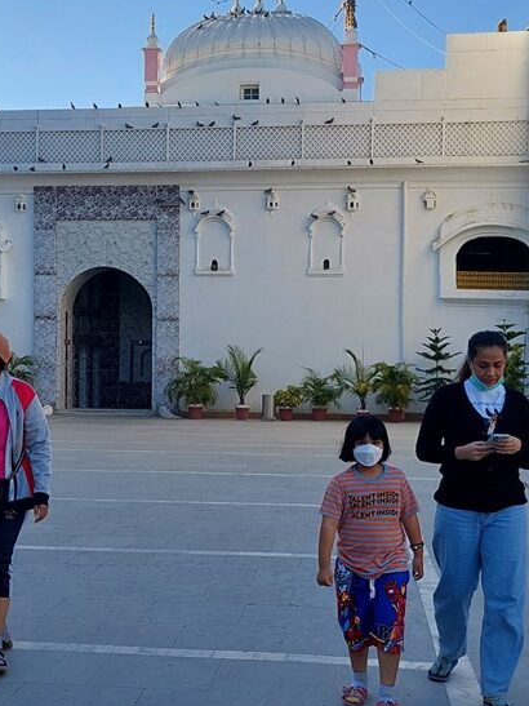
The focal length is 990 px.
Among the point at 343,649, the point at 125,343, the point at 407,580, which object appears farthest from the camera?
the point at 125,343

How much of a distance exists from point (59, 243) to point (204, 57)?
722 centimetres

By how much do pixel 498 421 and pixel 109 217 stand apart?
20254 mm

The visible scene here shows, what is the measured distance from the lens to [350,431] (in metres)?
4.24

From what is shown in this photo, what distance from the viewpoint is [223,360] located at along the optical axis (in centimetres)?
2333

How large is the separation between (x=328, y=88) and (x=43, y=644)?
23677 mm

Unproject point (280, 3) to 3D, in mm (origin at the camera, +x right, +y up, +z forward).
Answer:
(461, 10192, 29319)

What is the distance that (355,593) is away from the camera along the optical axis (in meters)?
4.22

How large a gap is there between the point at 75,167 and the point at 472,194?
9.24 meters

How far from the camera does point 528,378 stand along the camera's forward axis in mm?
21420

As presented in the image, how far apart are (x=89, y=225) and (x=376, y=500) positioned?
20.4 metres

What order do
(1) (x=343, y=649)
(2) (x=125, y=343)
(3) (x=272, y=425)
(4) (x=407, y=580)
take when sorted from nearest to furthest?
(4) (x=407, y=580) < (1) (x=343, y=649) < (3) (x=272, y=425) < (2) (x=125, y=343)

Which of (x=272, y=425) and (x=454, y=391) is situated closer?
(x=454, y=391)

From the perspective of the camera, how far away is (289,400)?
2245 cm

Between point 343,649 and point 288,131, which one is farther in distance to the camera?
point 288,131

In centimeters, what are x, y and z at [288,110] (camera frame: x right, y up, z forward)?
(55, 566, 2340)

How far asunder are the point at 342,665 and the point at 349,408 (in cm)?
1824

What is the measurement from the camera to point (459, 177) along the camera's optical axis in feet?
74.8

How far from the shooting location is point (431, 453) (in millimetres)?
4351

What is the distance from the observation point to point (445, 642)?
15.3ft

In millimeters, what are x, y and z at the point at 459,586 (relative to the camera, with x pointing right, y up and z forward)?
(876, -1048, 4456)

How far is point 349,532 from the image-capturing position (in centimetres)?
424

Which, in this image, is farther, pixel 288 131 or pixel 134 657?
pixel 288 131
